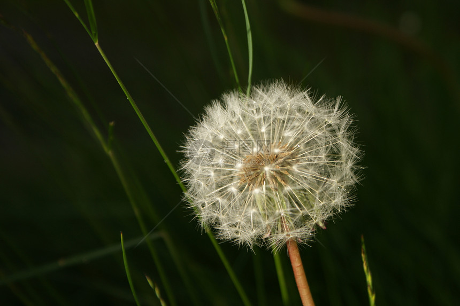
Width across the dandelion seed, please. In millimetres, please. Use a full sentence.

Measured across, the dandelion seed comes to 46 millimeters.

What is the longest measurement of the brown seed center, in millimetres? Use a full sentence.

At its longest, the brown seed center measures roughly 15 millimeters.

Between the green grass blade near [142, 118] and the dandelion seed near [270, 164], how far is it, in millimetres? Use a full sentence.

The segment joining the dandelion seed near [270, 164] and the green grass blade near [142, 118] has a length of 35 millimeters.

